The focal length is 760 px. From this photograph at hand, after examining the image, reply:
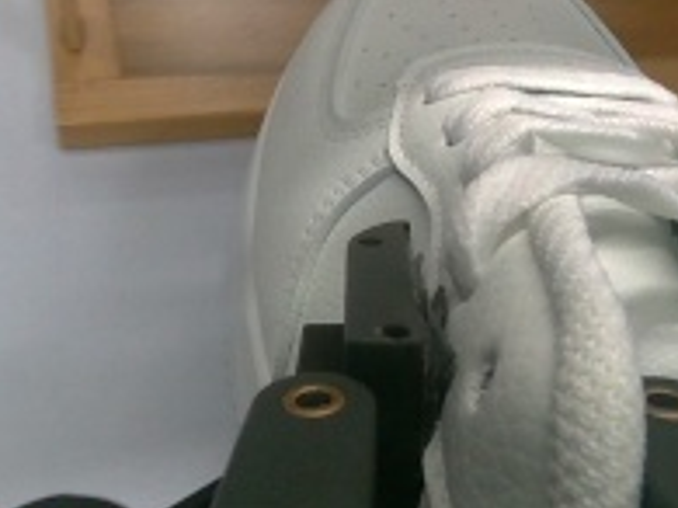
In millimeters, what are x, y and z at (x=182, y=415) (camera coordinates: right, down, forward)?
(-37, 39, 182)

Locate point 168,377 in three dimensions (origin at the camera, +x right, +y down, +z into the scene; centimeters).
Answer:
(-4.2, 3.1, 18.8)

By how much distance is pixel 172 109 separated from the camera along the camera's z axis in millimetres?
239

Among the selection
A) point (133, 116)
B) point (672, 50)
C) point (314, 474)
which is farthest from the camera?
point (672, 50)

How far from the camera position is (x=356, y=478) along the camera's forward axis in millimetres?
64

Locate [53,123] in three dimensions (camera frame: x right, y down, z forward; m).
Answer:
(-0.085, -0.039, 0.237)

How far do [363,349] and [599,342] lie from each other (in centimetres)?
2.5

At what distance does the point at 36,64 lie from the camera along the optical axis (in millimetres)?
253

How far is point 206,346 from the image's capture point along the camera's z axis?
0.195 m

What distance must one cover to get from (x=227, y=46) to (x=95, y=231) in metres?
0.090

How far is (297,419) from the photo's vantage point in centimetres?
7.3

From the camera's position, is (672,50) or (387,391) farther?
(672,50)

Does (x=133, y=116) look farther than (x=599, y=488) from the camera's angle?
Yes

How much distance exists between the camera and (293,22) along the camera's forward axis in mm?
283

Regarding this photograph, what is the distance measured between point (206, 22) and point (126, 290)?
0.384 feet

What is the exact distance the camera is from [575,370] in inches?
2.83

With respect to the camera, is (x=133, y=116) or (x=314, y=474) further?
(x=133, y=116)

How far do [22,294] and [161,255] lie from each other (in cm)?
3.6

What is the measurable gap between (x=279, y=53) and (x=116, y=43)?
5.4 centimetres

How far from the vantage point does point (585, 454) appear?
0.067 metres

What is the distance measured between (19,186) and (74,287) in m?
0.040

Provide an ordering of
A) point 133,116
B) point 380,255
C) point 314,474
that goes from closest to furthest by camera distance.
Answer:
point 314,474 → point 380,255 → point 133,116

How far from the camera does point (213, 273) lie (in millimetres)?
210
